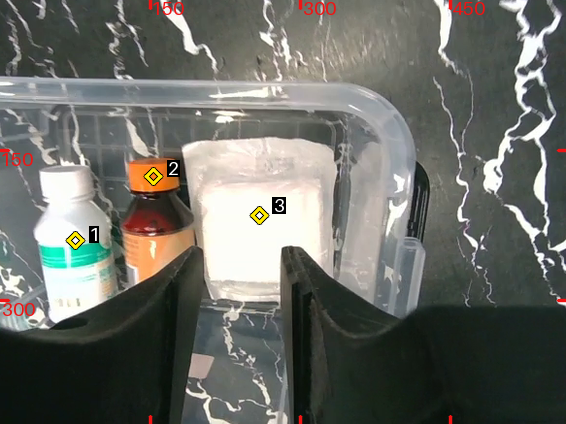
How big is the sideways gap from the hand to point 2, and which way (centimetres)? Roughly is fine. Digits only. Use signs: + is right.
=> -5
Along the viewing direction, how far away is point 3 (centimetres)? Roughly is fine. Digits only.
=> 22
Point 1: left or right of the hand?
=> left
